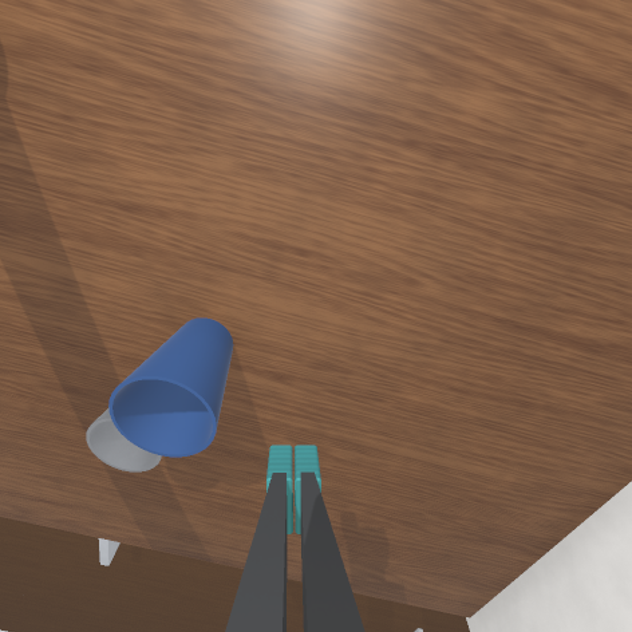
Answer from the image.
Camera frame vertical offset sign from the gripper axis for pixel (354, 147) ... Up.
claw tip to the cup seen at (170, 406) distance ... 22.6 centimetres.
pixel (354, 147) side relative to gripper (left/right) ... Right.
